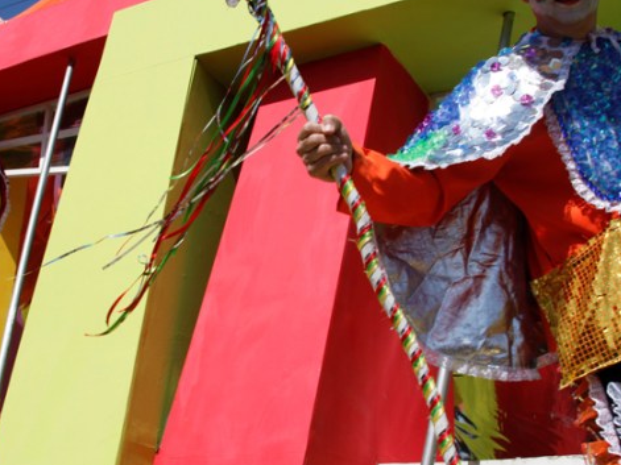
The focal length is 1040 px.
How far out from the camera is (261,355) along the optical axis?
119 inches

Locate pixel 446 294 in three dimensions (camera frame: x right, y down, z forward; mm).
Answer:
(316, 144, 2441)

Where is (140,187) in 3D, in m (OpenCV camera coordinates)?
(-0.56, -0.15, 3.44)

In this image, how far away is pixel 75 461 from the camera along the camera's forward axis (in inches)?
116

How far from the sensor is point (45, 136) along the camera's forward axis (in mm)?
4878

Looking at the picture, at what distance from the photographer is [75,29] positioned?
14.5ft

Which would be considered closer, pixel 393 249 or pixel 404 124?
pixel 393 249

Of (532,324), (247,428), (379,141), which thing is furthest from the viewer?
(379,141)

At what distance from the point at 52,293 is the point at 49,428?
1.64 feet

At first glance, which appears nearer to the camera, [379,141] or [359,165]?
[359,165]

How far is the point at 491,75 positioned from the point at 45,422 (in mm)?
1682

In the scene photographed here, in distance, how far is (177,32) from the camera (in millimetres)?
3775

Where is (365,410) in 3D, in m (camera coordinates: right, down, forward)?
(0.16, 0.52, 3.07)

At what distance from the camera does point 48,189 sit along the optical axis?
561cm

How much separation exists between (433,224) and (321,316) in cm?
71

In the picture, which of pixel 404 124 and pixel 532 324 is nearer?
pixel 532 324

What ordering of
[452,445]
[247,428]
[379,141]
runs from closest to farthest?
[452,445] → [247,428] → [379,141]

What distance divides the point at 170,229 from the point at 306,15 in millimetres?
866

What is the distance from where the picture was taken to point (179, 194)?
3.40 metres

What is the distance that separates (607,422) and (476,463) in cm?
82

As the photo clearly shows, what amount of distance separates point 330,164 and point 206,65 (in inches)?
67.2

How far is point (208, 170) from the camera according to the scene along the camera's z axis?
114 inches

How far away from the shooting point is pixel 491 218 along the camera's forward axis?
2.46 meters
